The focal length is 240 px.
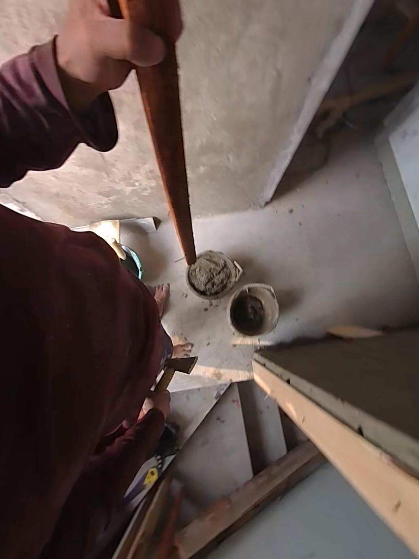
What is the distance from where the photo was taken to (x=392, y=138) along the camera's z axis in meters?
1.40

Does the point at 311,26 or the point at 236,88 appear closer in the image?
the point at 311,26

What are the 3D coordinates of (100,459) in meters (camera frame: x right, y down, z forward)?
(-0.173, 0.286, 0.384)

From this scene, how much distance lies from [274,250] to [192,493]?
1.45 meters

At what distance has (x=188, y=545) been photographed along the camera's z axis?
1107mm

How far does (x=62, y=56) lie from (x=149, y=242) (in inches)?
46.36

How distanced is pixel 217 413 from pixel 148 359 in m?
1.35

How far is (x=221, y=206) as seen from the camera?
4.452 feet

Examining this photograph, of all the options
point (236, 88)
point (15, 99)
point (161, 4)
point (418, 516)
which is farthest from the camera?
point (236, 88)

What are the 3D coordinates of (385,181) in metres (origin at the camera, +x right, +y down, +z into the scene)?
(1.071, -0.595, 1.470)

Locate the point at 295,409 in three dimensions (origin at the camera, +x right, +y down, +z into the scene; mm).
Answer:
(242, 364, 676)

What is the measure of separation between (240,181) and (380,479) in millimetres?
1106

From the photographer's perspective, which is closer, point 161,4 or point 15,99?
point 161,4

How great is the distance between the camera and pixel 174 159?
334 mm

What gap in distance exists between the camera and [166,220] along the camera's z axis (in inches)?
54.54

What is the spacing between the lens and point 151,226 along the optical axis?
1.36m

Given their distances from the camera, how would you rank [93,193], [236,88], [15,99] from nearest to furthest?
[15,99] → [236,88] → [93,193]

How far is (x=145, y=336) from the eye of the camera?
13.34 inches

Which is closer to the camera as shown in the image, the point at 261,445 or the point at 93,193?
the point at 93,193

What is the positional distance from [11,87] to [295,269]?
128.6 centimetres

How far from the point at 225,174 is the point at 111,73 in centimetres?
89.1

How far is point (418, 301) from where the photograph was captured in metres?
1.31

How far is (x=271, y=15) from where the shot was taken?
52.5cm
